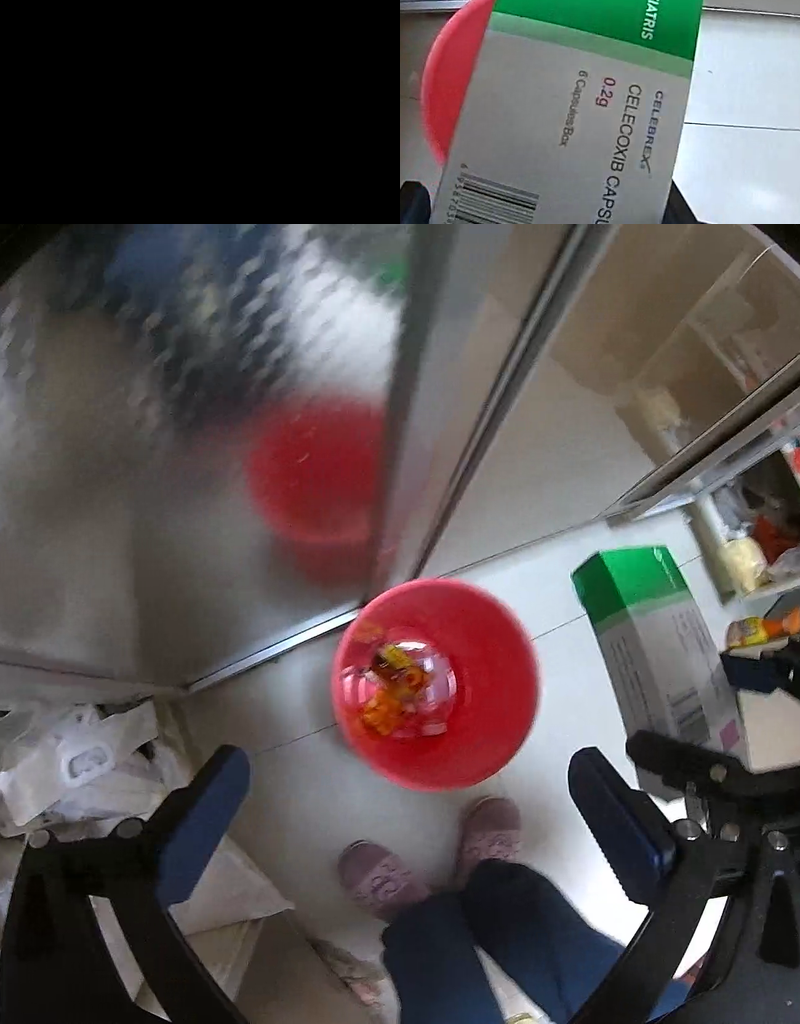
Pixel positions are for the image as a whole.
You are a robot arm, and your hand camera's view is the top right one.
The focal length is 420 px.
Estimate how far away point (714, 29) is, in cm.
54.9
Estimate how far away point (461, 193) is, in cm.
9.4
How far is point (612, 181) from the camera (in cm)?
9.3
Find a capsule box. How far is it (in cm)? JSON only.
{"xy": [571, 160], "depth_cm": 9.4}
